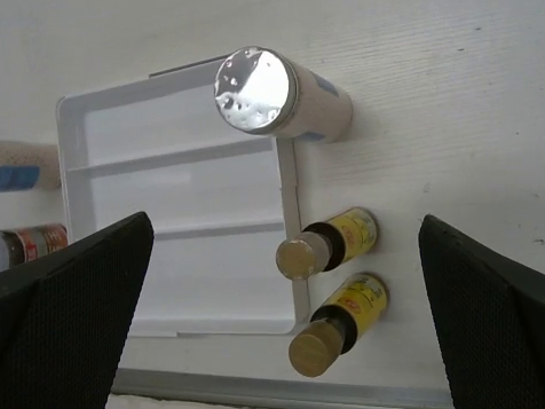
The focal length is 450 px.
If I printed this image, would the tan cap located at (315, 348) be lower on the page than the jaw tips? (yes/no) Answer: Yes.
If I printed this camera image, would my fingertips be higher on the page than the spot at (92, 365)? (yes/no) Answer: Yes.
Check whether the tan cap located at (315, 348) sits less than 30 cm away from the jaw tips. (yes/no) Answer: Yes.
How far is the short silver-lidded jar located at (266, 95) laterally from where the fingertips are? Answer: 2 cm left.
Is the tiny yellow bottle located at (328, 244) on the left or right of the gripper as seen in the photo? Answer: Right.
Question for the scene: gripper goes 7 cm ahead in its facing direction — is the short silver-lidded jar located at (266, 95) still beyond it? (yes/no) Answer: Yes.
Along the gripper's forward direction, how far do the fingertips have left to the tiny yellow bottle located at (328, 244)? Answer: 7 cm.
